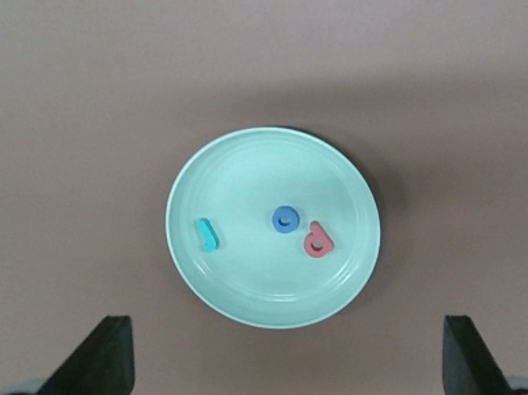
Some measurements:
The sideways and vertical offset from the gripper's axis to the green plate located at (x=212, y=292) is 9.7 centimeters left and 12.6 centimeters down.
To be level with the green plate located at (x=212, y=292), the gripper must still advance 33.3 centimeters.
